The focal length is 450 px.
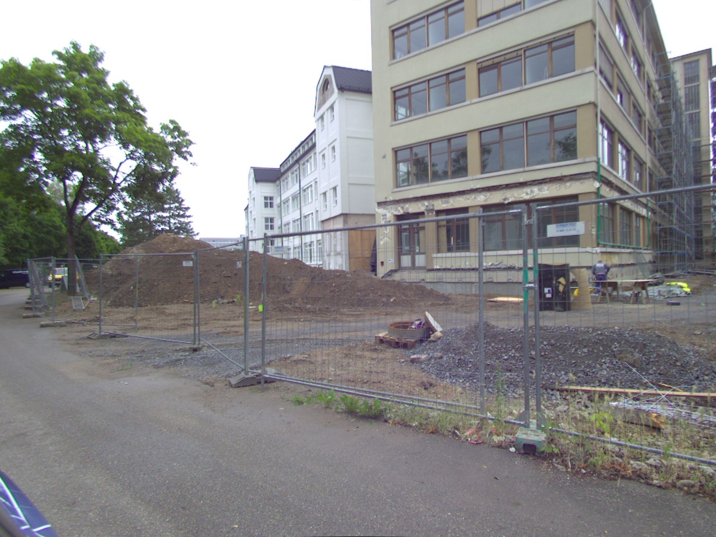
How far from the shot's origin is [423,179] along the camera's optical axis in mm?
33640

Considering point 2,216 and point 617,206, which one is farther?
point 2,216

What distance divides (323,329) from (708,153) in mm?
70094

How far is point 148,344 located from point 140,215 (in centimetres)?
7451

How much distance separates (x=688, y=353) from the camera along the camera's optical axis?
626cm

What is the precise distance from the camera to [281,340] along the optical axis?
392 inches

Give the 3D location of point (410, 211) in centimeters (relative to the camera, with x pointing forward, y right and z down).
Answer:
(2793, 327, -343)

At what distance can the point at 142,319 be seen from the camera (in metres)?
15.2

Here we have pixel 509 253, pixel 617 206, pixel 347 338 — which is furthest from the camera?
pixel 617 206

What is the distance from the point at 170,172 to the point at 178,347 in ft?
40.7

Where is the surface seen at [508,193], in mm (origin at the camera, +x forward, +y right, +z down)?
(23954, 8087, -3911)

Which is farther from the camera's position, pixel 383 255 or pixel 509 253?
pixel 383 255

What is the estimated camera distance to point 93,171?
61.1ft

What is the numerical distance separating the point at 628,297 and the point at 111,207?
83.4 feet

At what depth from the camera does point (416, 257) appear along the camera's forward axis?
28156 mm

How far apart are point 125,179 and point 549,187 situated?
20.6 metres

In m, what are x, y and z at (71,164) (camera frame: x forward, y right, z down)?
(18.34, -11.74, -4.14)

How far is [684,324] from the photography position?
9949 millimetres

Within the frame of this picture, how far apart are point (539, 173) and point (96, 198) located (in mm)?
22453

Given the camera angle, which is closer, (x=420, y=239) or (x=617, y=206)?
(x=617, y=206)

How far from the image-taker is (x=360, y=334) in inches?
420

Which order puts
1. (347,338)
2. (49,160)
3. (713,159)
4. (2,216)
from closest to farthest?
1. (347,338)
2. (49,160)
3. (2,216)
4. (713,159)

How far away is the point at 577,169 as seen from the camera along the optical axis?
2170 centimetres
